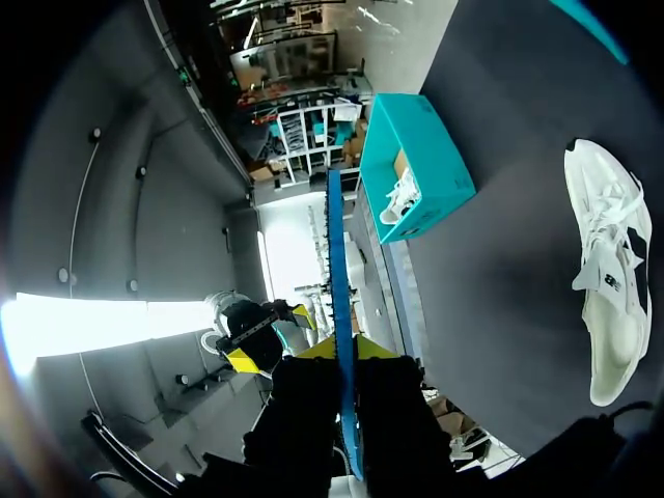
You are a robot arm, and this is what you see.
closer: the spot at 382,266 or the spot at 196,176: spot at 382,266
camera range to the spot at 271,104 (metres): 2.49
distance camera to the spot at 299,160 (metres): 4.29
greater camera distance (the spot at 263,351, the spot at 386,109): spot at 386,109
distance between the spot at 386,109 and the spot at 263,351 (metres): 0.54
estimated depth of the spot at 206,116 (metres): 2.42
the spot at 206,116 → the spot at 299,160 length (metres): 2.24
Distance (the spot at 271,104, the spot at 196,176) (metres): 2.13
